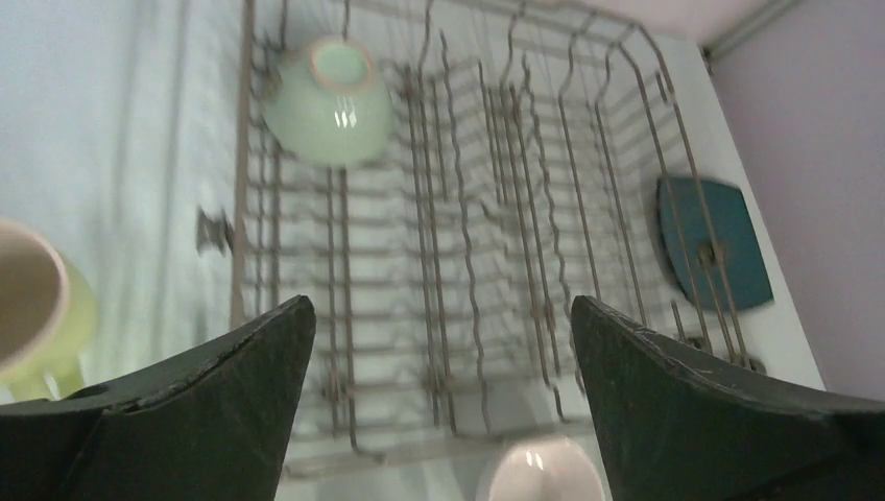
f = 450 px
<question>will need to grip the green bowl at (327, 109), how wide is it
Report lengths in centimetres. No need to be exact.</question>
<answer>About 10 cm.</answer>
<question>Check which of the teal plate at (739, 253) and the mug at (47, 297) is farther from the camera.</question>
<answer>The teal plate.</answer>
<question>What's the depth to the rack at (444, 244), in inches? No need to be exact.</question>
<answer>About 17 in.</answer>
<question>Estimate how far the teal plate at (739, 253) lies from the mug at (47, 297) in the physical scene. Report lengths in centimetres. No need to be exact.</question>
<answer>About 71 cm.</answer>
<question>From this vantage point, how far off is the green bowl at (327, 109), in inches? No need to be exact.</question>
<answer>About 14 in.</answer>
